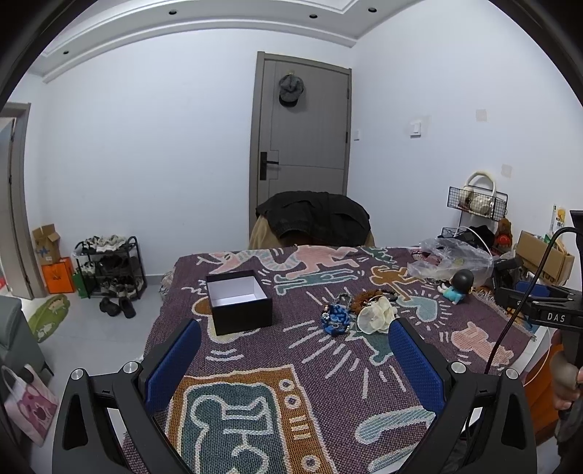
Compute the real length of the dark jacket @ (x=332, y=219). Answer in a sentence.
That's around 19.5 inches.
what is distance between the dark jacket @ (x=332, y=219) and the box @ (x=239, y=303)
Tell me briefly.
Straight line: 26.3 inches.
